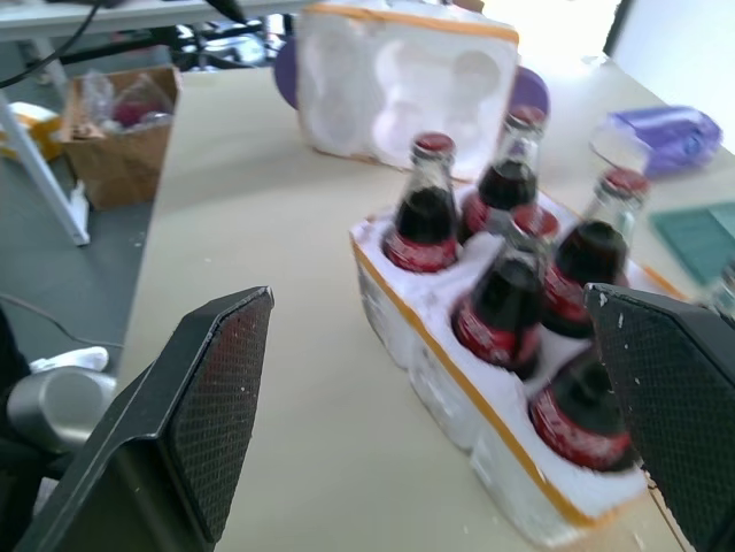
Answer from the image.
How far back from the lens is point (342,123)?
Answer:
22.1 in.
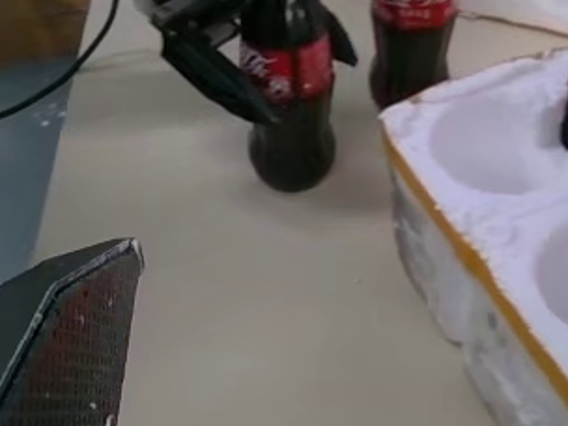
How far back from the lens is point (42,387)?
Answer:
2.7 in.
